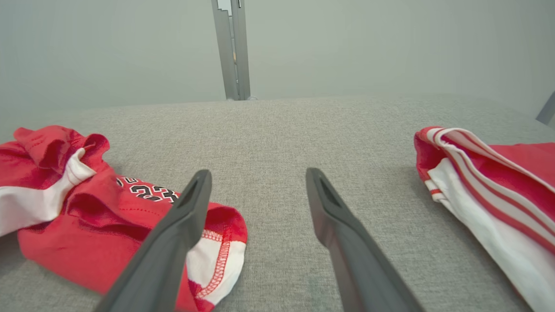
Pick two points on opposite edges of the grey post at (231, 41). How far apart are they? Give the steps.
Real span ≈ 7.5 cm
Edge pixels: (217, 42), (246, 40)
Apparent span = √((246 − 217)² + (42 − 40)²) = 29 px
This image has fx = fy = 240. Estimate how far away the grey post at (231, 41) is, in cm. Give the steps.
Distance from the camera = focal length × real span / apparent span = 240 × 7.5 / 29 = 62.1 cm
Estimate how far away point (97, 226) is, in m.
0.150
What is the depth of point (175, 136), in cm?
29.2
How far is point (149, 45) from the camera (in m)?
0.622
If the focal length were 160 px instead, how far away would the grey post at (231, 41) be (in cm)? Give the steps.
Distance from the camera = focal length × real span / apparent span = 160 × 7.5 / 29 = 41.4 cm
